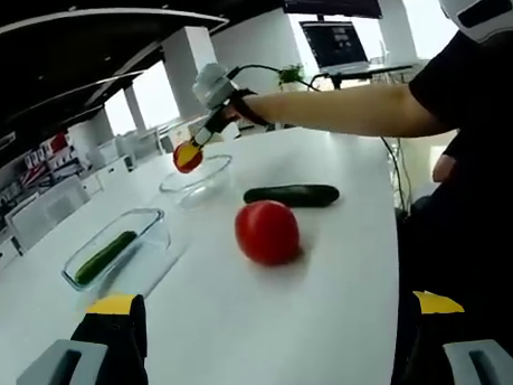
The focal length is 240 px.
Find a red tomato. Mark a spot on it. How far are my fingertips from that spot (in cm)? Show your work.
Where the fingertips would meet: pixel (270, 272), depth ≈ 12.4 cm
Red tomato: pixel (265, 225), depth ≈ 24.0 cm
Ahead = object depth - fingertip depth = 24.0 - 12.4 = 11.6 cm
Right of the fingertips ≈ -0.8 cm
Down from the fingertips ≈ -0.5 cm
Total distance = sqrt(ahead^2 + right^2 + down^2) = sqrt(11.6^2 + (-0.8)^2 + (-0.5)^2) = 11.6 cm
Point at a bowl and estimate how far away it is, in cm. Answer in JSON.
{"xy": [189, 189], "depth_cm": 40.9}
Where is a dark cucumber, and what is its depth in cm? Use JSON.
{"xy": [310, 195], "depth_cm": 34.0}
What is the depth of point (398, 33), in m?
3.356
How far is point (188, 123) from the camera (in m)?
3.325
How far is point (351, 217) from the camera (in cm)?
29.9
